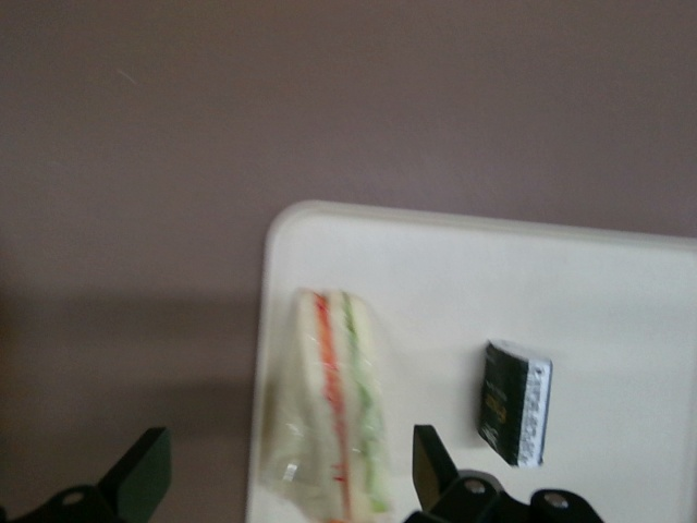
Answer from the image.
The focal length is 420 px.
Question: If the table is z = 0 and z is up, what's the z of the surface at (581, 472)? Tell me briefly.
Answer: Relative to the table, the height of the surface at (581, 472) is 0.0 cm.

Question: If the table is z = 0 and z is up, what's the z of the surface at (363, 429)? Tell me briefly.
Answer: Measured up from the table, the surface at (363, 429) is at 3.9 cm.

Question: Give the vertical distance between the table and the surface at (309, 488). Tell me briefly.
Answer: Measured up from the table, the surface at (309, 488) is at 3.8 cm.

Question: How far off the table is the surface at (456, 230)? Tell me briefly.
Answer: The surface at (456, 230) is 0.0 cm above the table.

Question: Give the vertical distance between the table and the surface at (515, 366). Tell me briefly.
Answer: Relative to the table, the height of the surface at (515, 366) is 5.4 cm.

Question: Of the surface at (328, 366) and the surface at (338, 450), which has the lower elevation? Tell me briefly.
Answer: Of the surface at (328, 366) and the surface at (338, 450), the surface at (328, 366) is lower.

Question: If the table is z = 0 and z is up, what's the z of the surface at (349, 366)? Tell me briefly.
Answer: Measured up from the table, the surface at (349, 366) is at 2.4 cm.

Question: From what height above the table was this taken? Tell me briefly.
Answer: The lens's height over the table is 30.9 cm.

